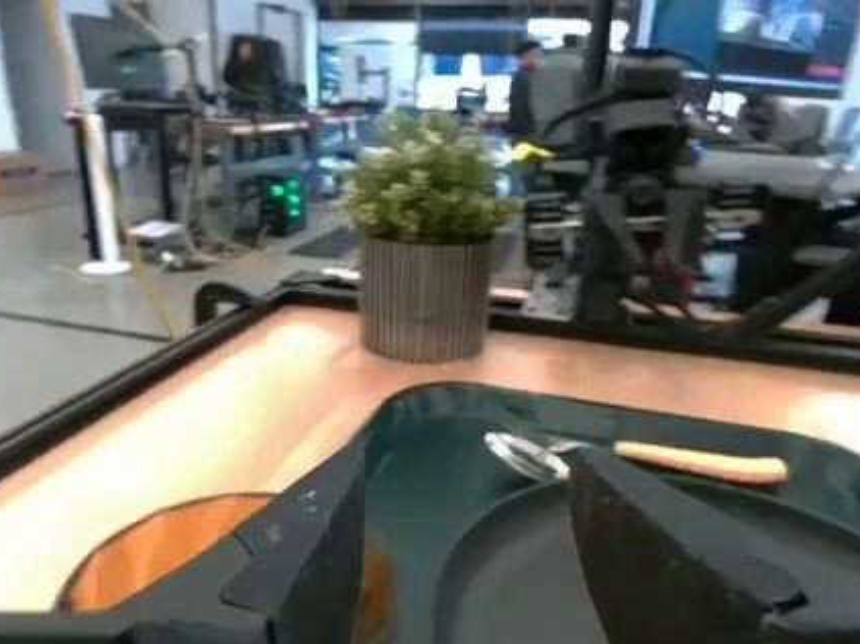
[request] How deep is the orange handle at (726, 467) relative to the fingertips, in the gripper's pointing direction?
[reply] That'd be 0.322 metres.
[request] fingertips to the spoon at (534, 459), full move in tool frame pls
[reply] Shift 0.082 metres right, 0.161 metres down and 0.323 metres forward.
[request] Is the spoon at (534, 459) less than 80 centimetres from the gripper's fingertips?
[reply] Yes
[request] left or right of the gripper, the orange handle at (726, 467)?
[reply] I'd say right.
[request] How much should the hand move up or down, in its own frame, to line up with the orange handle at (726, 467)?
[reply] Move the gripper 0.167 metres down.
